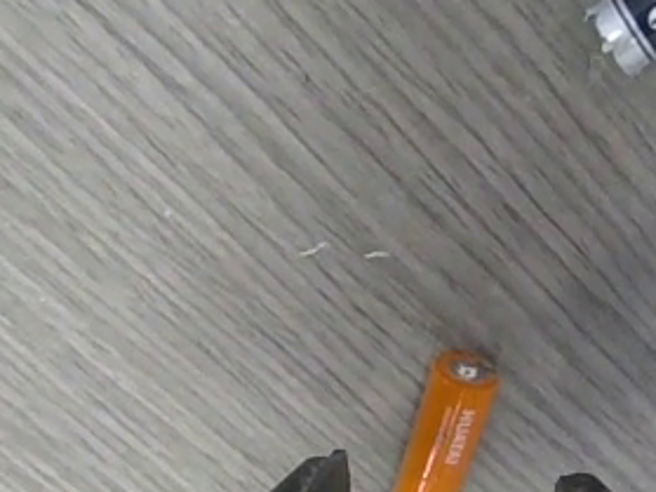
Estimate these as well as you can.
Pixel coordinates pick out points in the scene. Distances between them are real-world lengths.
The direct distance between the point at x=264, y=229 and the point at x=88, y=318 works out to 3.3 centimetres.
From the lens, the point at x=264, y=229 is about 15.3 centimetres away.
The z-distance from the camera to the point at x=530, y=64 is 13.5 centimetres.
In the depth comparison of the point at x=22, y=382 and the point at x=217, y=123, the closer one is the point at x=217, y=123.
